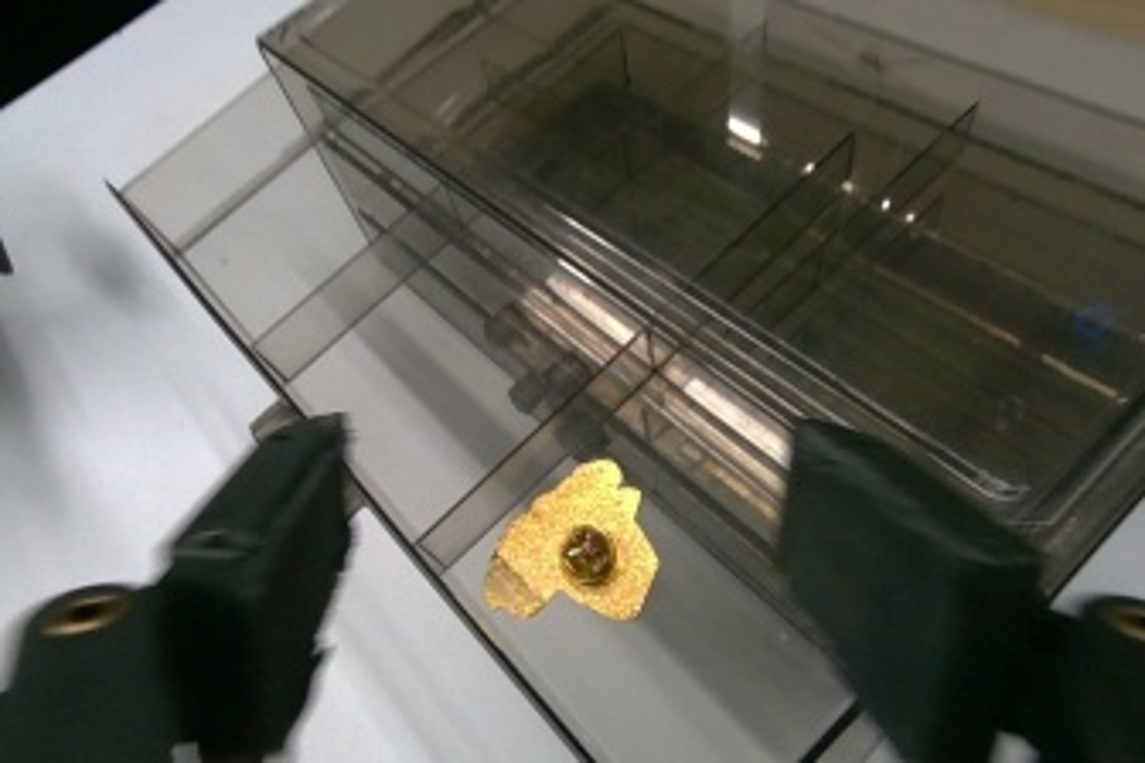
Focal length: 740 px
Width of the small gold pin at (x=574, y=550) greater than 5 cm?

No

